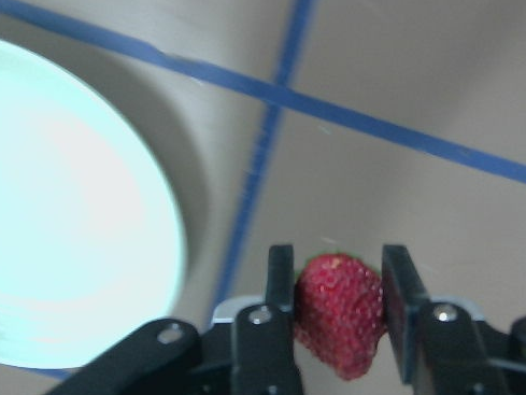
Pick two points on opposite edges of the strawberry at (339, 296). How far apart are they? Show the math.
Physical size ≈ 3.3 cm
Opposite edges: (338, 374), (341, 253)
Size in the image = √((341 - 338)² + (374 - 253)²) = 121 px
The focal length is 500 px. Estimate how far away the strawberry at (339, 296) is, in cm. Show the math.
Distance from the camera = focal length · physical size / size in the image = 500 · 3.3 / 121 = 13.6 cm
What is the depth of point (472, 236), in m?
0.28
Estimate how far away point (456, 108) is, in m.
0.25
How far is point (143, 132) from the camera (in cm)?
26.2
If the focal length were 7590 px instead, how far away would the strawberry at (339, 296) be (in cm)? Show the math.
Distance from the camera = focal length · physical size / size in the image = 7590 · 3.3 / 121 = 207.0 cm
